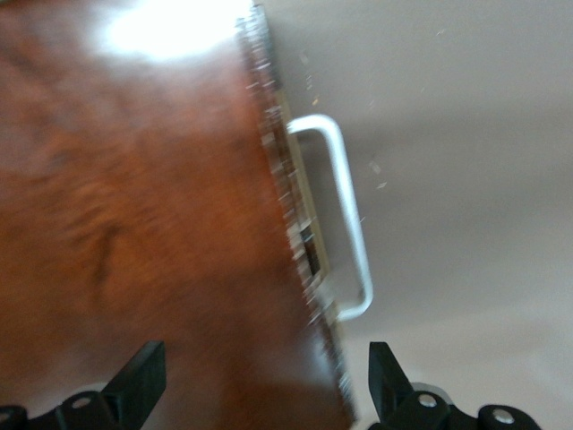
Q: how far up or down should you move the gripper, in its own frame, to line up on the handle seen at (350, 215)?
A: The up/down offset of the handle seen at (350, 215) from the tool axis, in the gripper frame, is 0.044 meters up.
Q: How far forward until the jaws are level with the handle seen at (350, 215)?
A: The along-axis distance from the fingertips to the handle seen at (350, 215) works out to 0.263 meters.
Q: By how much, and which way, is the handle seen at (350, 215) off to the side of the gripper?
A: The TCP must translate sideways to align with the handle seen at (350, 215), by 0.084 meters right.
